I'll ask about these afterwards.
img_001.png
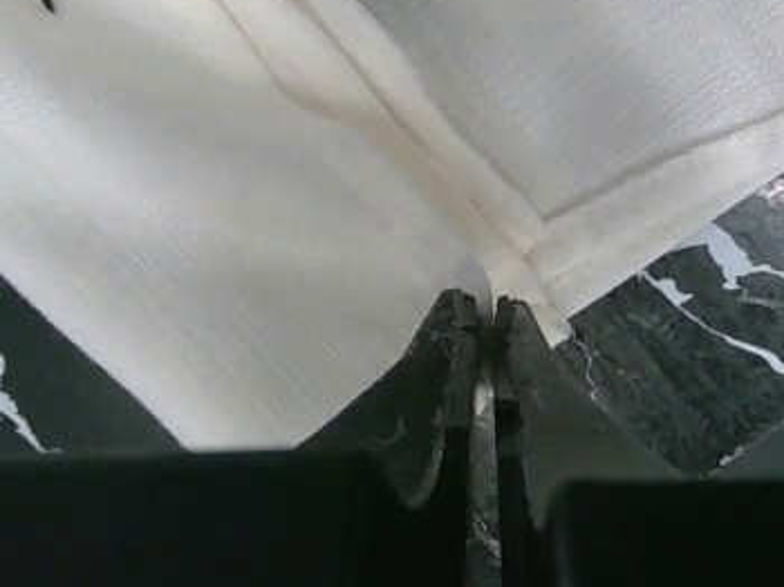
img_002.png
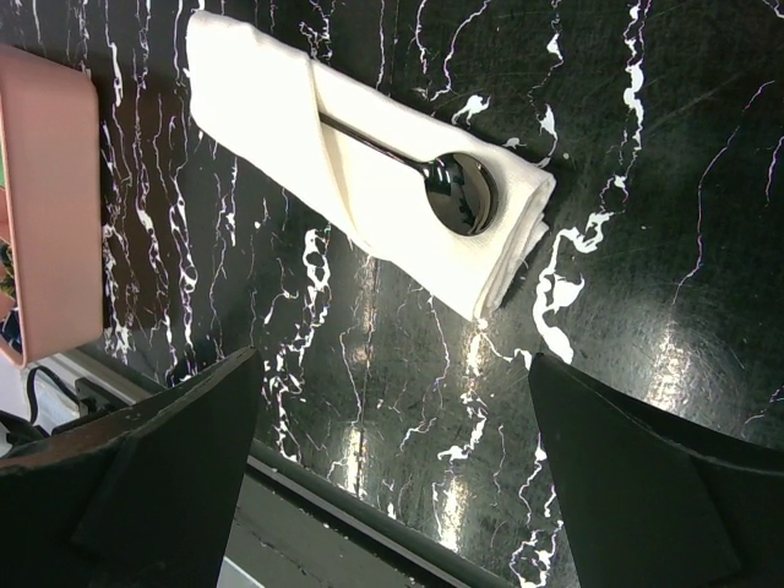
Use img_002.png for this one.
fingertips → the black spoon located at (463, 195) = 12 cm
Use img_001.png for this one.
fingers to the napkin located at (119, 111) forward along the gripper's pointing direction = 3 cm
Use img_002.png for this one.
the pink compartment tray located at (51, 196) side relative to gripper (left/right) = left
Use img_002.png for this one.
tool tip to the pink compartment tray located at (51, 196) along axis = 27 cm
